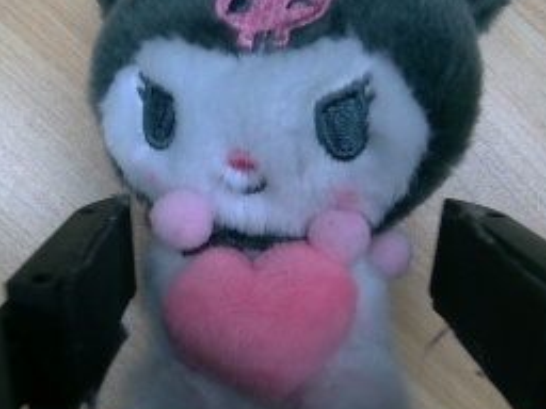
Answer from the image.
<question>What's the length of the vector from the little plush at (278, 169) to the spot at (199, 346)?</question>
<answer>About 29 millimetres apart.</answer>
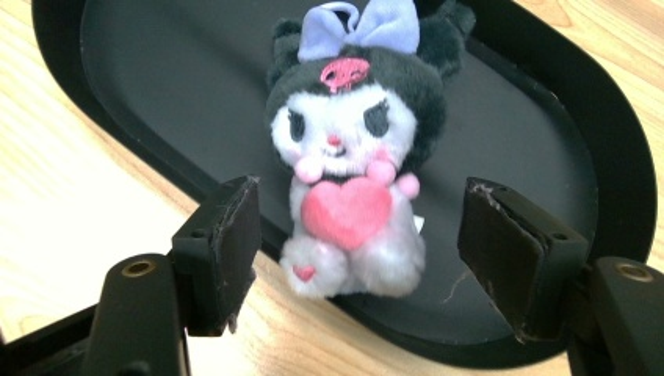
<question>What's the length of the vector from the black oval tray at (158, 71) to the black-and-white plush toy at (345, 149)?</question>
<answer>About 117 millimetres apart.</answer>
